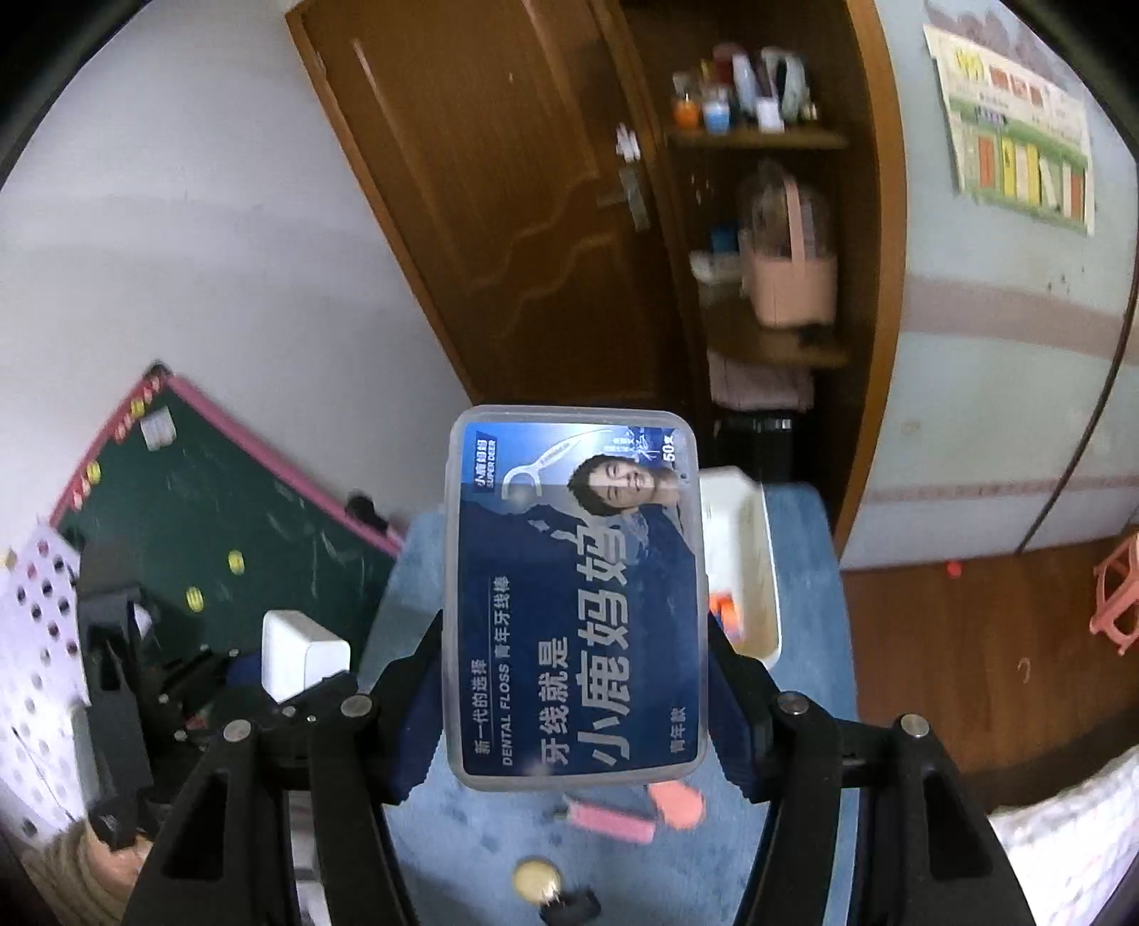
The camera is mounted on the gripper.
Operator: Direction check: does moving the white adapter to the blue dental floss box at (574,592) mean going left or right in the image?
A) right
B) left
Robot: A) right
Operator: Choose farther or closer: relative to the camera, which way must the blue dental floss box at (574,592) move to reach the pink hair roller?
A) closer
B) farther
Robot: B) farther
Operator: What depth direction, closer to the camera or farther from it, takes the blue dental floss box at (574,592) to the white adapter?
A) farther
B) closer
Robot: A) farther
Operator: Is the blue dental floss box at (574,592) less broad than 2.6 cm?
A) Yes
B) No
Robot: B) No
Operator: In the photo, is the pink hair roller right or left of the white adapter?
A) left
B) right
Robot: B) right
